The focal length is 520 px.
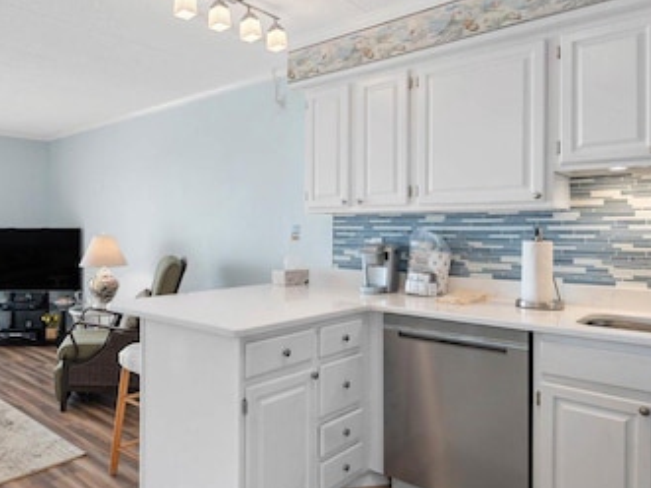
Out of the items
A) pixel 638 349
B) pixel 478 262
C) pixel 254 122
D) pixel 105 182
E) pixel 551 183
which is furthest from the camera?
pixel 105 182

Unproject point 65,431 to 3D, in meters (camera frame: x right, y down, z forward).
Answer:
(-1.66, 1.20, 3.06)

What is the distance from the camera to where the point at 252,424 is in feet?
6.48

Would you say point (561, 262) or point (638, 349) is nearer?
point (638, 349)

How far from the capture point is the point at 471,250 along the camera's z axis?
2.95m

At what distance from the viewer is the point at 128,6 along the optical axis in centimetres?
249

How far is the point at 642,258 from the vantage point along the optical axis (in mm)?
2566

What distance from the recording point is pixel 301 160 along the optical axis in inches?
139

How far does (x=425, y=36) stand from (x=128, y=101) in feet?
9.12

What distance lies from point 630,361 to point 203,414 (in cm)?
154

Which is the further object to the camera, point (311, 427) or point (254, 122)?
point (254, 122)

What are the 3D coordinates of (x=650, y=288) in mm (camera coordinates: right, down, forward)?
(1317, 180, 2550)

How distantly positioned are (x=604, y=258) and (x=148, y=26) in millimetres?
2568

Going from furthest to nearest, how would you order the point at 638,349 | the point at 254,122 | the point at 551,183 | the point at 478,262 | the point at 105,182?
1. the point at 105,182
2. the point at 254,122
3. the point at 478,262
4. the point at 551,183
5. the point at 638,349

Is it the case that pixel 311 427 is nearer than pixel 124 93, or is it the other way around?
pixel 311 427

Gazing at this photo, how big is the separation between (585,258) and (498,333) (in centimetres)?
67

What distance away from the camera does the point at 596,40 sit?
2.35 metres

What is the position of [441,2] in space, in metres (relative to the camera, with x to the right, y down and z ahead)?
(0.53, -1.18, 2.67)

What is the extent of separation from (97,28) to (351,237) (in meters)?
1.96

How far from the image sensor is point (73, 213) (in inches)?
219

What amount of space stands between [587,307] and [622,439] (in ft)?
2.20

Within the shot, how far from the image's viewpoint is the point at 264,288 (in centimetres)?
317

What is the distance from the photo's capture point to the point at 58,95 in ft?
13.2
